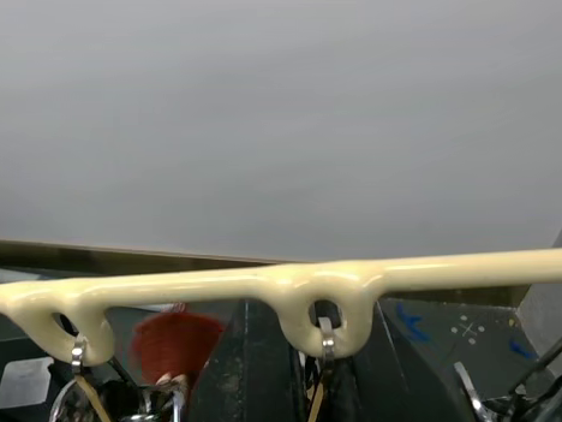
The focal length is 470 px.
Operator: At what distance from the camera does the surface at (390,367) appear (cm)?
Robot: Close to 7 cm.
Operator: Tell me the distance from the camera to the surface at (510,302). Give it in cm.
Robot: The depth is 103 cm.
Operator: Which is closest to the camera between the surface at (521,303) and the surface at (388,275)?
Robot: The surface at (388,275) is the nearer one.
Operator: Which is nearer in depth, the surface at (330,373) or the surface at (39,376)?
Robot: Closer: the surface at (330,373)
